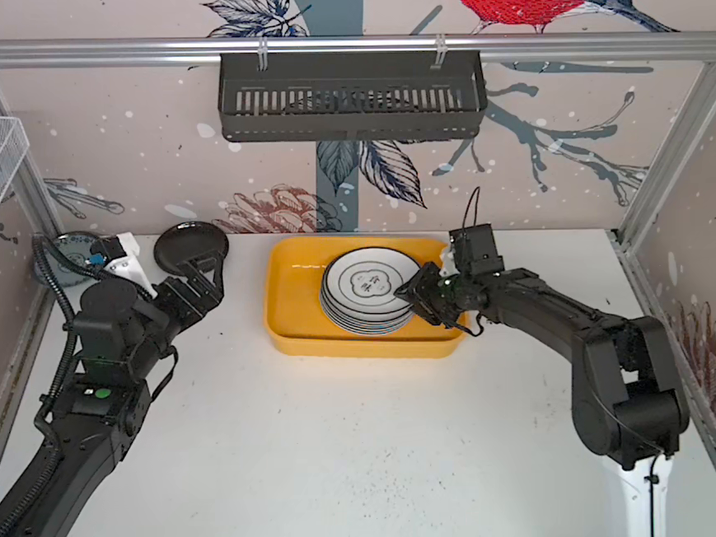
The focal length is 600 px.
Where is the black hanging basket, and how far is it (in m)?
(310, 96), 1.076 m
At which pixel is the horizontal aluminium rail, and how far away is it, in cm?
(222, 44), 95.6 cm
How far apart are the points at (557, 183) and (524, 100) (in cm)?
21.7
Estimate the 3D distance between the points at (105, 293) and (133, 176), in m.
0.590
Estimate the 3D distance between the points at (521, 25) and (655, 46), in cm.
21.2
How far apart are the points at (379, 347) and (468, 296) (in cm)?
24.3
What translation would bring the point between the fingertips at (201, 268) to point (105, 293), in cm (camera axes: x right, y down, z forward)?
-6.4, 3.2, -18.8
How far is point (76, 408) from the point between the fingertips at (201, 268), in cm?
27.0
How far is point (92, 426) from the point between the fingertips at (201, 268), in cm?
29.0
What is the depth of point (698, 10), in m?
0.921
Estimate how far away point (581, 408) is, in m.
0.614
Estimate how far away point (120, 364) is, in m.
0.613
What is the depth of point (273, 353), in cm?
103.7
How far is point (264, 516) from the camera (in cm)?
87.5
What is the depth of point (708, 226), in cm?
100.5
